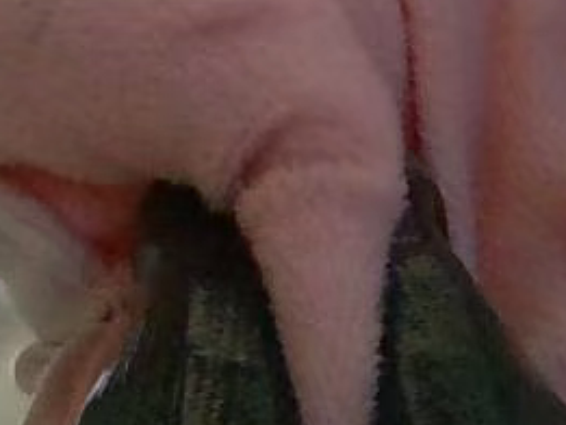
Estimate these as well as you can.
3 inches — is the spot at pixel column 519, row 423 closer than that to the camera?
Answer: Yes.
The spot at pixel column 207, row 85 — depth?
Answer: 3.0 inches.
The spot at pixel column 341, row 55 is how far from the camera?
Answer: 3.1 inches.
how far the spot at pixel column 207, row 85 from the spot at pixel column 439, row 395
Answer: 1.3 inches.
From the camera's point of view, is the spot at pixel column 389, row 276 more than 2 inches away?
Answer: Yes.
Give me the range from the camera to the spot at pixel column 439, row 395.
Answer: 2.5 inches.
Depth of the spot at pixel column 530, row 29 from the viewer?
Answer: 4.1 inches.
